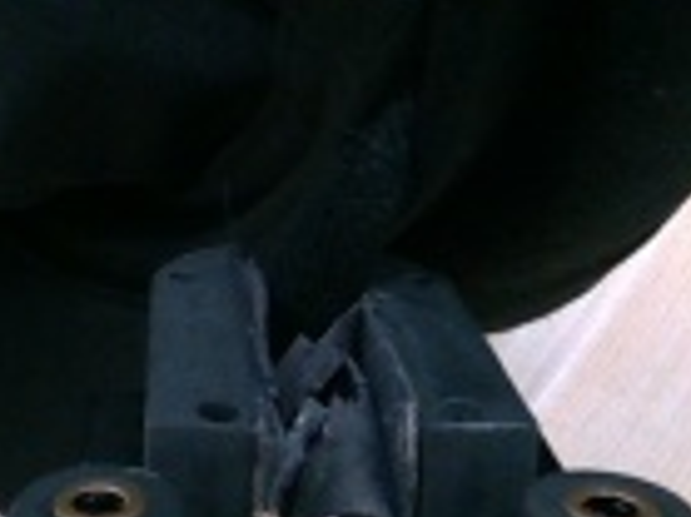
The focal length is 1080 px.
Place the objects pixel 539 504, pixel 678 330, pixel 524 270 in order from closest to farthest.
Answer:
1. pixel 539 504
2. pixel 524 270
3. pixel 678 330

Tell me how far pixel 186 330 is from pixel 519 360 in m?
0.213

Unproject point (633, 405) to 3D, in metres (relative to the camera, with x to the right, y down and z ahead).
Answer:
(0.073, 0.038, 0.288)

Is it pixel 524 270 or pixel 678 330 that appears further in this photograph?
pixel 678 330

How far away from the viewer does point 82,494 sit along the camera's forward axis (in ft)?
0.238

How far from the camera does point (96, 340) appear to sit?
17.9 cm

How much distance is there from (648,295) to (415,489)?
0.244 meters

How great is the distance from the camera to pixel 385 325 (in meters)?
0.096

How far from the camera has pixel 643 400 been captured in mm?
289

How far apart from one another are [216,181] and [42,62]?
1.29 inches

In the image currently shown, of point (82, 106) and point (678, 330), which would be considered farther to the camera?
point (678, 330)

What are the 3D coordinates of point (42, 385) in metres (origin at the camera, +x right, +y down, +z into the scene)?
(-0.055, 0.023, 0.189)

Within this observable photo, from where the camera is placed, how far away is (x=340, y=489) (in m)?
0.088

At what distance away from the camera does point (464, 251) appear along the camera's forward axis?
120 millimetres

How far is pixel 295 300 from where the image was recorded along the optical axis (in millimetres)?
121

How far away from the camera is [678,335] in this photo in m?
0.302

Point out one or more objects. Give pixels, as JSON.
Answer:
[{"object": "black cloth", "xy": [270, 17]}]

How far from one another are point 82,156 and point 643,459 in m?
0.181
